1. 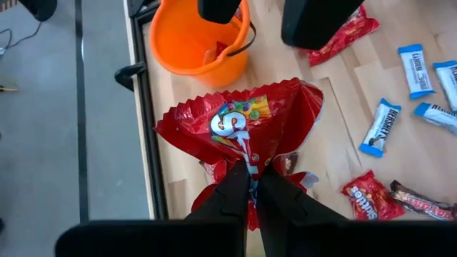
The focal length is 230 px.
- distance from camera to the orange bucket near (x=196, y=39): 0.47 metres
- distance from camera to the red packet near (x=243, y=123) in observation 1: 0.09 metres
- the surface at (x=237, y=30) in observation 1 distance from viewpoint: 0.42 metres
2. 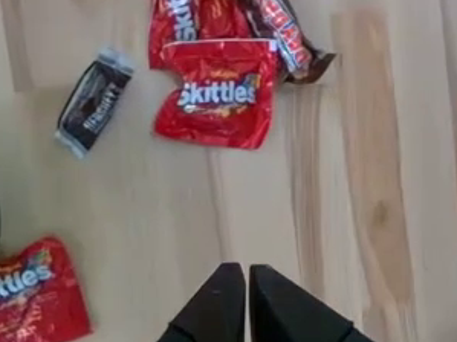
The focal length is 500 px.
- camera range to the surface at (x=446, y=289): 0.38 metres
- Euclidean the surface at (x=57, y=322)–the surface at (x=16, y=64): 0.17 metres
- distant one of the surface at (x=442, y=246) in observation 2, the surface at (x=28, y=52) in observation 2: the surface at (x=442, y=246) in observation 2
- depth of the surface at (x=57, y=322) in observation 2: 0.31 metres
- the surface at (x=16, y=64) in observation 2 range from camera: 0.32 metres
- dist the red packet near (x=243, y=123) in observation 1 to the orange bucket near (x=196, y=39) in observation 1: 0.43 metres
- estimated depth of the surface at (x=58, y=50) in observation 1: 1.95 metres
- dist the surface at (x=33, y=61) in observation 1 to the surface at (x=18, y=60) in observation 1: 0.20 metres
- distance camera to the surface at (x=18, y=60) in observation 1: 2.08 metres
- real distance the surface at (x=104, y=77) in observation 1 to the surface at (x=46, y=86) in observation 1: 0.62 metres
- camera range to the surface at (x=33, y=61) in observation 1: 2.02 metres
